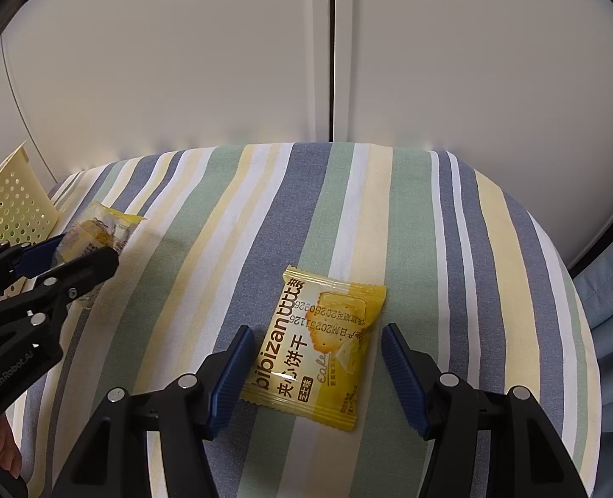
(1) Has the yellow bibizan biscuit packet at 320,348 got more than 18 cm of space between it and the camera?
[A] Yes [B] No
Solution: [B]
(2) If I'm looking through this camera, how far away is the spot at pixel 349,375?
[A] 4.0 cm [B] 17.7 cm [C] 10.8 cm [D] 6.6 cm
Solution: [C]
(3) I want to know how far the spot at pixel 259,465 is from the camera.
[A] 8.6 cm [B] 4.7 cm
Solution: [A]
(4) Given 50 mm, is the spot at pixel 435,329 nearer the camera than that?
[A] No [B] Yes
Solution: [A]
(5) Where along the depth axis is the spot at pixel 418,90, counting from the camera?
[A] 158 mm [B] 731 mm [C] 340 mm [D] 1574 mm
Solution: [A]
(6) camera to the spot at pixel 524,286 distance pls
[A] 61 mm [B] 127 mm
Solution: [B]
